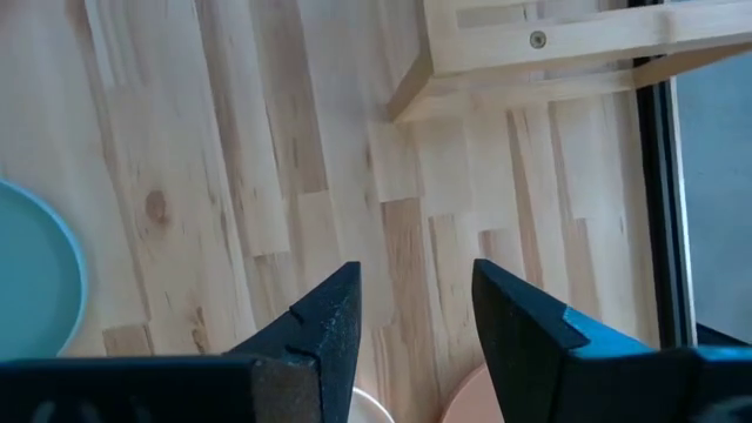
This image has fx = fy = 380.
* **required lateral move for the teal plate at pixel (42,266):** left
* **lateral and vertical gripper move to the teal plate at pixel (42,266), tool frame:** left by 0.306 meters; down by 0.103 meters
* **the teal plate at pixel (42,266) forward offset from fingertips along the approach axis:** 0.193 meters
